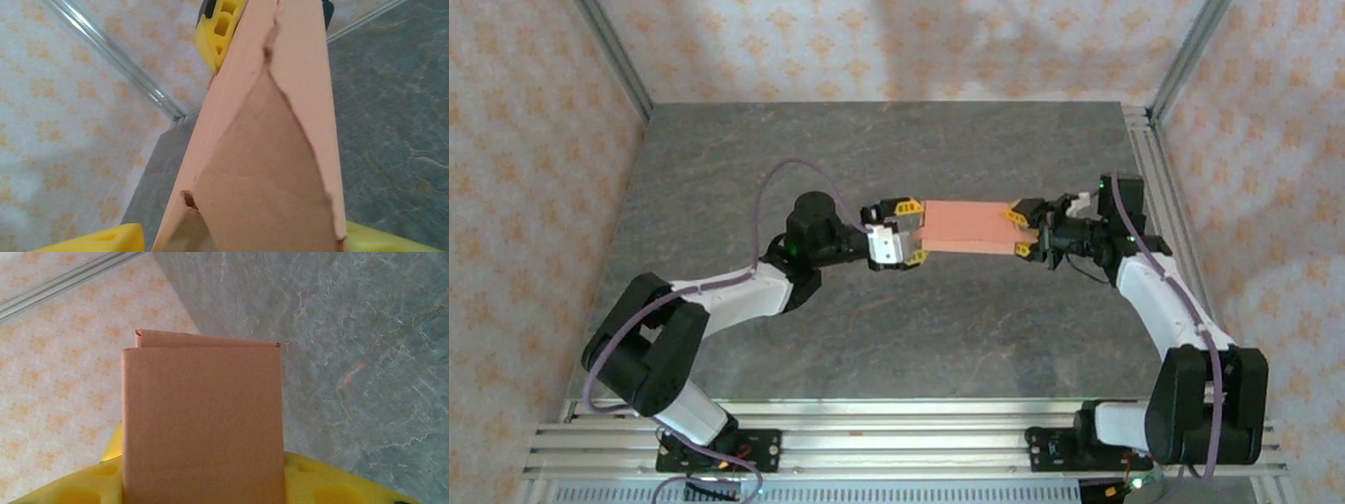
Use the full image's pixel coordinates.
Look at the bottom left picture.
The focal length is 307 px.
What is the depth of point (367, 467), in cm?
40.1
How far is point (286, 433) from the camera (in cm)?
64.2
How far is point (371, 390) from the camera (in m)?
0.311
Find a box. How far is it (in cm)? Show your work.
Location: (202, 417)
Edges: (123, 435), (282, 435)
Size in the image = 282 − 123 = 159 px
Real size ≈ 3.9 cm
Depth = focal length × real size ÷ size in the image = 307 × 3.9 ÷ 159 = 7.5 cm
